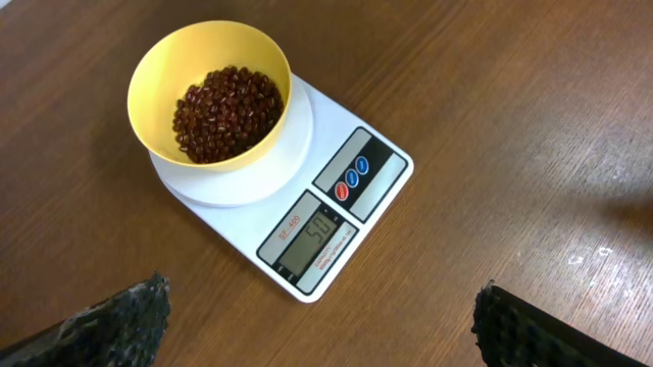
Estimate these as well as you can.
Question: For this image, determine the depth of the surface at column 516, row 202.
Answer: Approximately 29.2 cm

Question: I'd like the distance from the camera to the surface at column 266, row 108.
Answer: Approximately 27.2 cm

Question: What's the z-distance of the surface at column 138, row 17 from the camera?
Answer: Approximately 36.8 cm

Question: Say whether the surface at column 268, row 280 sits closer to the lens than the surface at column 148, row 134 does. Yes or no?
Answer: No

